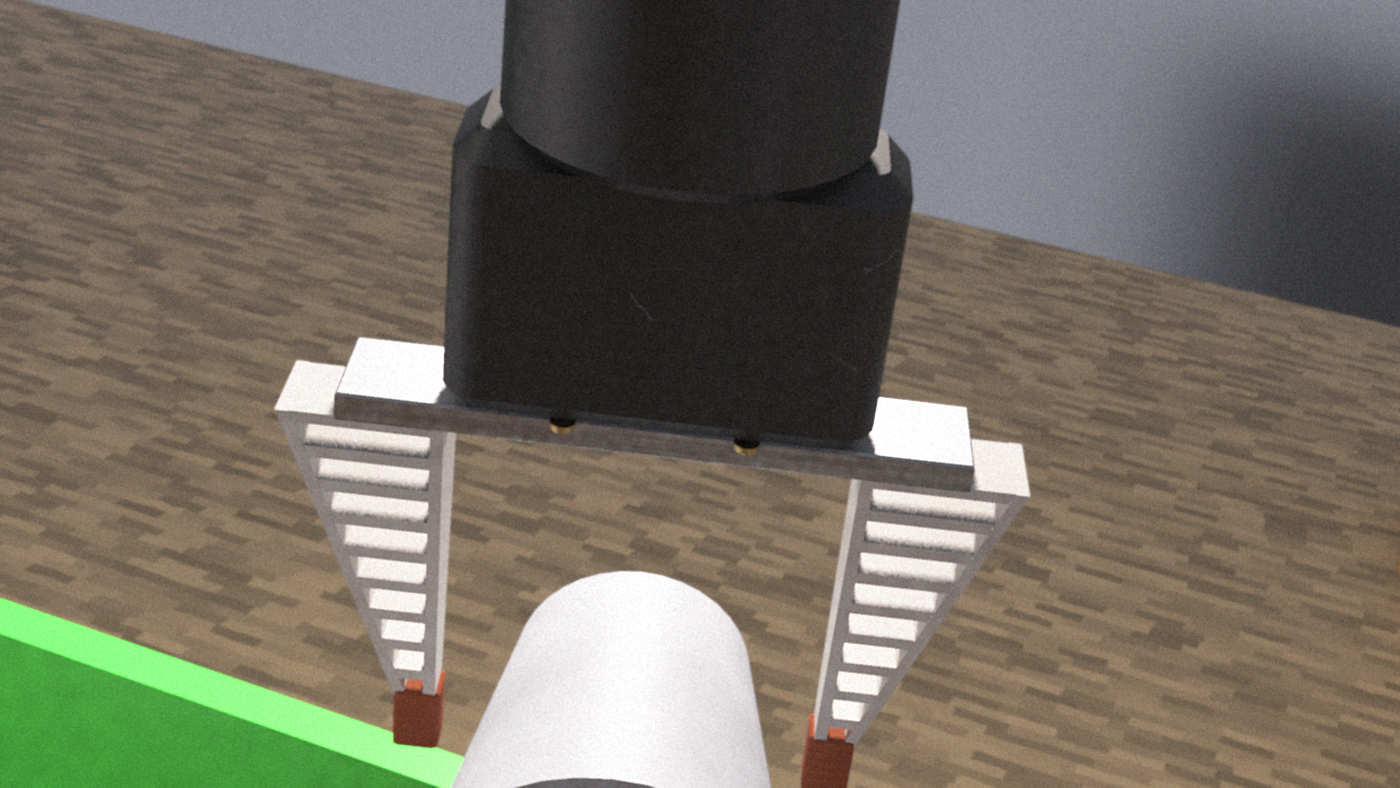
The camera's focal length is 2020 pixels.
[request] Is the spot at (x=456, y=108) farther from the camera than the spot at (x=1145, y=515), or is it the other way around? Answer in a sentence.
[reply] In this photo, of the spot at (x=456, y=108) and the spot at (x=1145, y=515), the more distant one is the spot at (x=456, y=108).
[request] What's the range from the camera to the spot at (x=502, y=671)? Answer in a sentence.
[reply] The z-distance from the camera to the spot at (x=502, y=671) is 9.1 ft.
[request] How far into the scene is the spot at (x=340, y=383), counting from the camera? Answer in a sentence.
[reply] Along the camera's viewing axis, the spot at (x=340, y=383) is 1.2 ft out.
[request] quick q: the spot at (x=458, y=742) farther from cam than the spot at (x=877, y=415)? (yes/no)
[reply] yes
